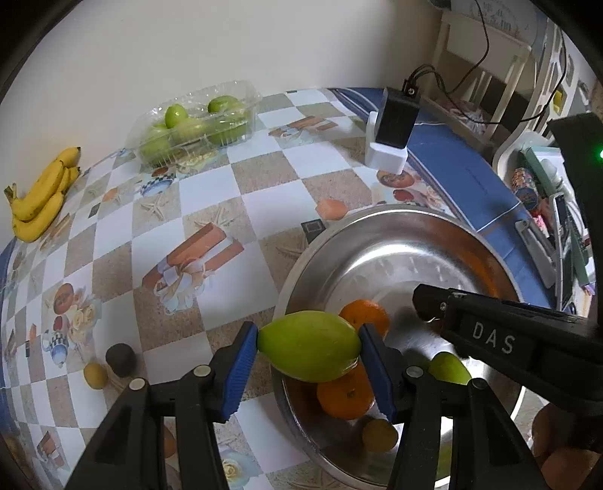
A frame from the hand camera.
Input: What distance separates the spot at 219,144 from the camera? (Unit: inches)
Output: 10.2 inches, roughly.
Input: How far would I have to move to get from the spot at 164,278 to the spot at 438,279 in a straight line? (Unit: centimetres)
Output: Best guess: 25.3 centimetres.
